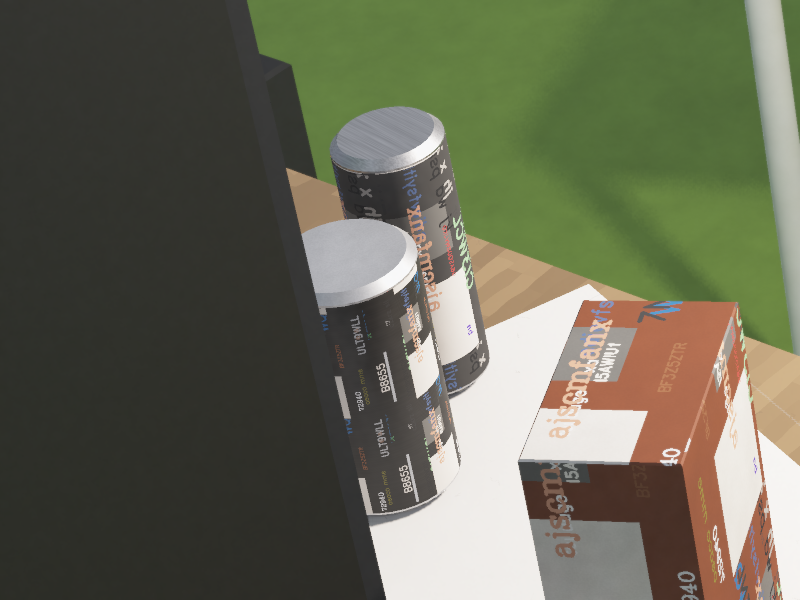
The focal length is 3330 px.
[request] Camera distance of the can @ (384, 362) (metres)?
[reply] The can @ (384, 362) appears at a camera distance of 1.45 m.
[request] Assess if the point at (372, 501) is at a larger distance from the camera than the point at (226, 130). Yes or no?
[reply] Yes
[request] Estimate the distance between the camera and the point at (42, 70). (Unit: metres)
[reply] From where the picture was taken, the point at (42, 70) is about 1.09 m away.
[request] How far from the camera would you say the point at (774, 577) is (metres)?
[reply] The camera sees the point at (774, 577) at a depth of 1.38 m.
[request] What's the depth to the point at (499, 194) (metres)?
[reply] Looking through the camera, the point at (499, 194) is about 3.22 m away.
